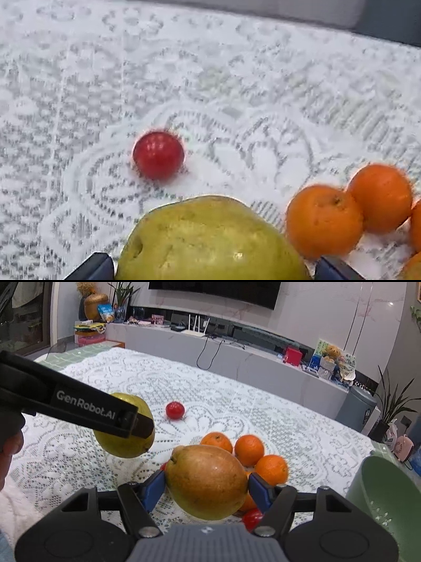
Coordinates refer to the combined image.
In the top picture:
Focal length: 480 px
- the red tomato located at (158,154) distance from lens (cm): 29.1
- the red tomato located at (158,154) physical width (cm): 3.3
